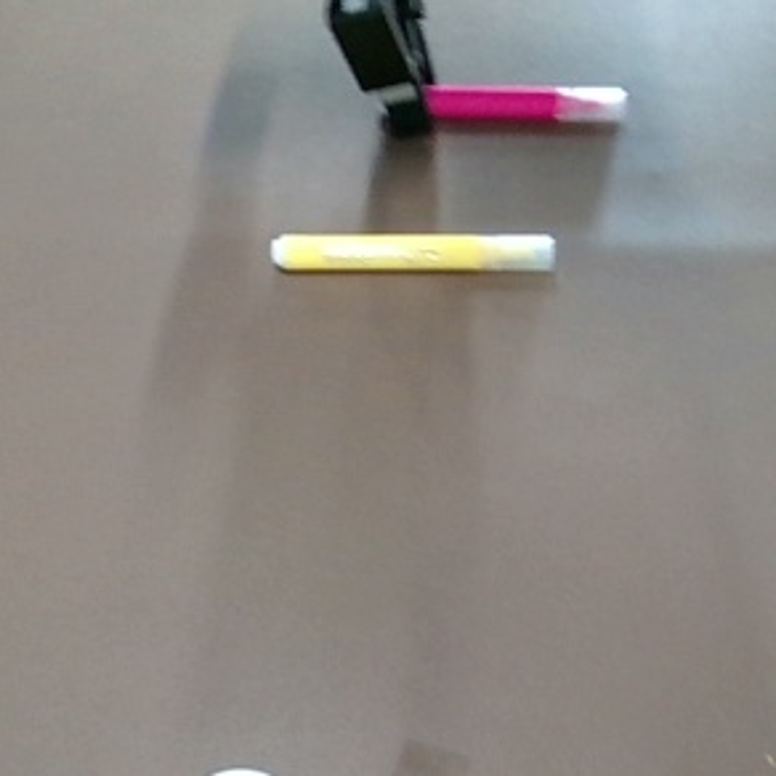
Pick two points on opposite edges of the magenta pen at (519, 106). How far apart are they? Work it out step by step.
Physical size ≈ 10.9 cm
Edges: (429, 106), (625, 106)
Apparent size = 625 − 429 = 196 px
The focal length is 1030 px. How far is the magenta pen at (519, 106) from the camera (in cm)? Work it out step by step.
Distance from the camera = focal length × physical size / apparent size = 1030 × 10.9 / 196 = 57.3 cm
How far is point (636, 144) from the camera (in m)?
0.557
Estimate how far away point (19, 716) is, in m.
0.381
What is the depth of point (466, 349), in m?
0.475
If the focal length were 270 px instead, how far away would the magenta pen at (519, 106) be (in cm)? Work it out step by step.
Distance from the camera = focal length × physical size / apparent size = 270 × 10.9 / 196 = 15.0 cm
